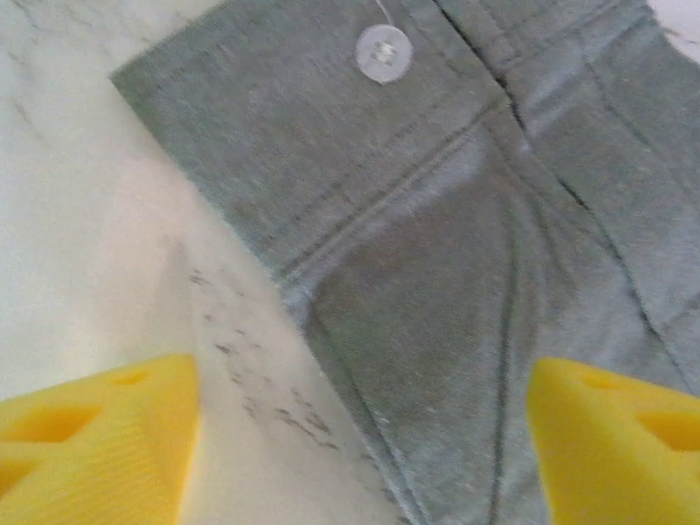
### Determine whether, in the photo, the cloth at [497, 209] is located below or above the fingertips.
In the photo, the cloth at [497, 209] is above the fingertips.

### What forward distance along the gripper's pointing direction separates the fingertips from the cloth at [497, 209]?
Projected onto the approach axis, the distance from the fingertips to the cloth at [497, 209] comes to 1.0in.

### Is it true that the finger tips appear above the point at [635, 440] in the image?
Yes.

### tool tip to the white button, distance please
The Euclidean distance from the gripper fingertips to the white button is 2.9in.

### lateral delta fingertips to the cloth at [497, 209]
Compared with the fingertips, the cloth at [497, 209] sits off to the side by 1.2in right.

